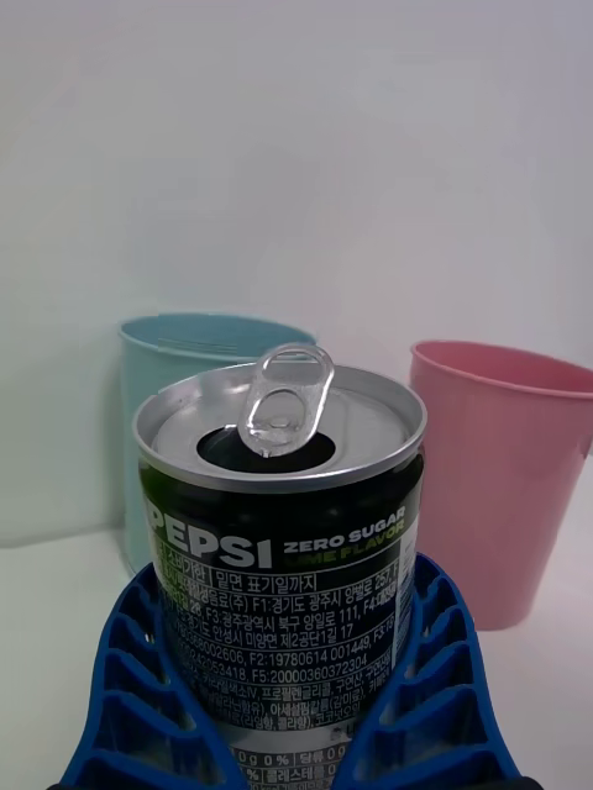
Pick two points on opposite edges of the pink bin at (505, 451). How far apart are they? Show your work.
True size ≈ 26.7 cm
Edge pixels: (502, 347), (502, 627)
Size in pixels = 627 − 347 = 280 px
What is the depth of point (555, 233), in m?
0.680
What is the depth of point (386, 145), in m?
0.507
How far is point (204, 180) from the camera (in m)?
0.434
